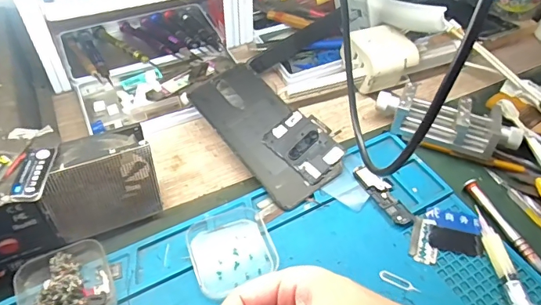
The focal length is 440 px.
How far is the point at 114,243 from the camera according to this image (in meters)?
0.364

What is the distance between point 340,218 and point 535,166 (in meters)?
0.197

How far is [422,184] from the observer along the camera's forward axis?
0.404 meters

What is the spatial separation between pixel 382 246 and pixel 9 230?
278mm

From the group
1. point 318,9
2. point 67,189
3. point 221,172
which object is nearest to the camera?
point 67,189

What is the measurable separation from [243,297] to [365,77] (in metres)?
0.301

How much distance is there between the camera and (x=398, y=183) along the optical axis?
0.403m

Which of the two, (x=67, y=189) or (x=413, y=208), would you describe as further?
(x=413, y=208)

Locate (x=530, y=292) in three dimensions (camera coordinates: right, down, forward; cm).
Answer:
(20.0, 10.8, 33.8)

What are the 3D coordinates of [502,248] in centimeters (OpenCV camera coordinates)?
(18.3, 7.6, 34.7)

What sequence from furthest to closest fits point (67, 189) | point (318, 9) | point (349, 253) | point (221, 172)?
point (318, 9) > point (221, 172) > point (349, 253) > point (67, 189)

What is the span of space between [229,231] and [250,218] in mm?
22

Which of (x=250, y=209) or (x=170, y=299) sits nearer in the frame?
(x=170, y=299)

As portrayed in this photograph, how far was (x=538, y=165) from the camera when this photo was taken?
41.0 centimetres

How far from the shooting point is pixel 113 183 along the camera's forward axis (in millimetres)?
332

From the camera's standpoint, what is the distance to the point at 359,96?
1.615 ft

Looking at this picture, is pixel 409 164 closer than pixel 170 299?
No

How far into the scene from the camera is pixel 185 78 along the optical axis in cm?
49.7

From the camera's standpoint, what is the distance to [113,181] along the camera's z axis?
0.331 metres

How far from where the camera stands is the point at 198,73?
1.661ft

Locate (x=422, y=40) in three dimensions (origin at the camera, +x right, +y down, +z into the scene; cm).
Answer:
(18.9, -14.0, 54.0)

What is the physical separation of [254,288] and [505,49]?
494 mm

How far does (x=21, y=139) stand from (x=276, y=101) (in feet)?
0.744
